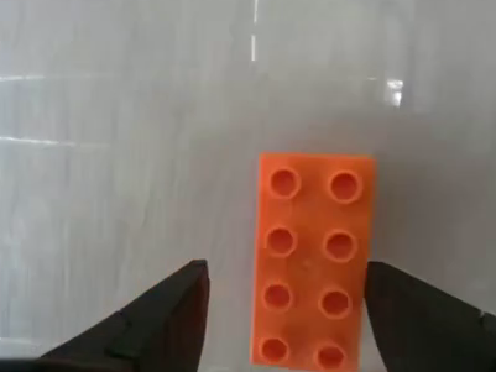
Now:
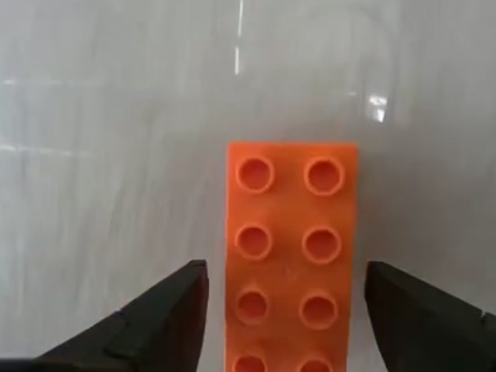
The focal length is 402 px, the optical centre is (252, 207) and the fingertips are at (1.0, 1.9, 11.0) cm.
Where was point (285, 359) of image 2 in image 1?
[305, 343]
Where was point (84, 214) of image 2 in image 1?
[118, 207]
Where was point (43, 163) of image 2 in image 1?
[75, 158]
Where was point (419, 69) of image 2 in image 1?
[430, 67]
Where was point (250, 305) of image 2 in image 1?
[275, 296]
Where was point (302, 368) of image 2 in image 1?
[319, 352]
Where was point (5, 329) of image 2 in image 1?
[54, 314]
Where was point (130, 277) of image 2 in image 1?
[162, 267]
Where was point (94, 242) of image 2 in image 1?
[130, 235]
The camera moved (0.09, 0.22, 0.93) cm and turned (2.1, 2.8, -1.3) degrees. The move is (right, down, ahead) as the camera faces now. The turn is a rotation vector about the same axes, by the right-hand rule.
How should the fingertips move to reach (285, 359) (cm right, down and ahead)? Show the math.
Match in image 1: (305, 343)
Lens distortion: small
Without the rotation = (305, 343) rotated by (-2.1, -2.8, 1.3) degrees = (282, 360)
Disparity in x = 282 − 285 = -3 px, too small to triangulate
Estimated depth ≈ 9.1 cm
Right of the camera = (x − centre x) × depth ÷ focal length = (285 − 252) × 9.1 ÷ 402 = 0.7 cm
Down from the camera = (y − centre y) × depth ÷ focal length = (359 − 207) × 9.1 ÷ 402 = 3.4 cm
Offset = (right, down, depth) − fingertips = (0.7, 3.4, 9.1) − (1.0, 1.9, 11.0) = (-0.3, 1.5, -1.9) cm
Between the fingers? yes
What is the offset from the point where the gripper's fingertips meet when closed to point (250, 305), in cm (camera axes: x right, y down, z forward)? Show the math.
Match in image 1: (275, 296)
Lens distortion: small
Without the rotation = (275, 296) rotated by (-2.1, -2.8, 1.3) degrees = (253, 312)
Disparity in y = 312 − 305 = 7 px, too small to triangulate
Estimated depth ≈ 9.1 cm
Right of the camera = (x − centre x) × depth ÷ focal length = (250 − 252) × 9.1 ÷ 402 = 0.0 cm
Down from the camera = (y − centre y) × depth ÷ focal length = (305 − 207) × 9.1 ÷ 402 = 2.2 cm
Offset = (right, down, depth) − fingertips = (0.0, 2.2, 9.1) − (1.0, 1.9, 11.0) = (-1.0, 0.3, -1.9) cm
Between the fingers? yes
